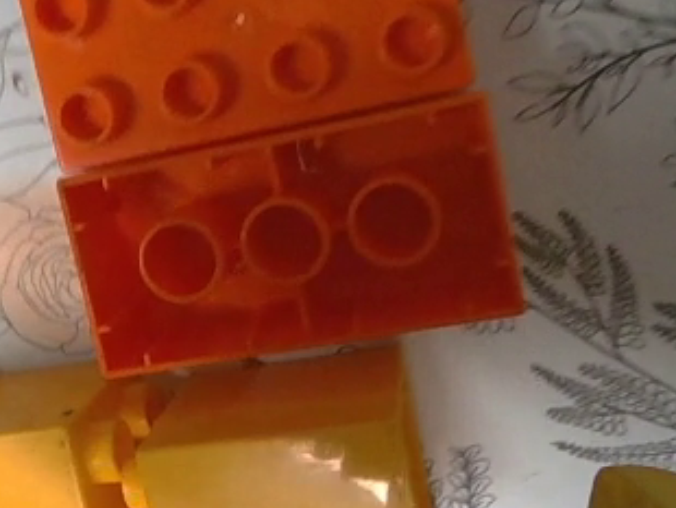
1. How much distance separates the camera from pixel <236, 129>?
12.2 cm or so.
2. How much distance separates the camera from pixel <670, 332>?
14.5 cm or so.
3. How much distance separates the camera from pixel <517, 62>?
13.7 cm or so.
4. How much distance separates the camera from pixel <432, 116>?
11.8 cm or so.
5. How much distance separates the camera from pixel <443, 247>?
12.3 cm or so.
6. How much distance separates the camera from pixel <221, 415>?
13.1 cm or so.
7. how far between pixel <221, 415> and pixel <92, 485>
2.2 cm or so.
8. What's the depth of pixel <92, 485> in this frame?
Close to 12.8 cm.
